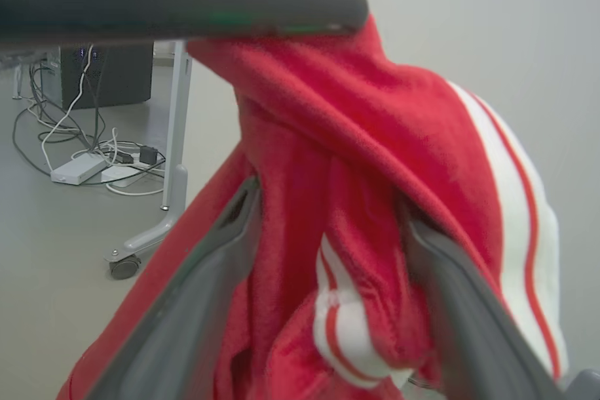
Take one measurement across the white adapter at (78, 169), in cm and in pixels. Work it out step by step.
Real size ≈ 18.4 cm
Endpoints: (57, 182), (102, 156)
Size in pixels = √((102 - 57)² + (182 - 156)²) = 52 px
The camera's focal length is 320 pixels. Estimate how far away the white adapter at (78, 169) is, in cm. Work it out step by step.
Depth = focal length × real size / size in pixels = 320 × 18.4 / 52 = 113.2 cm
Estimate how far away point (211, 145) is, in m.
0.78
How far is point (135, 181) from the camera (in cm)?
117.4
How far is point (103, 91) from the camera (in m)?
1.75
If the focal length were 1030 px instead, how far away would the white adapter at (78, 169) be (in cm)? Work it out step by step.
Depth = focal length × real size / size in pixels = 1030 × 18.4 / 52 = 364.5 cm
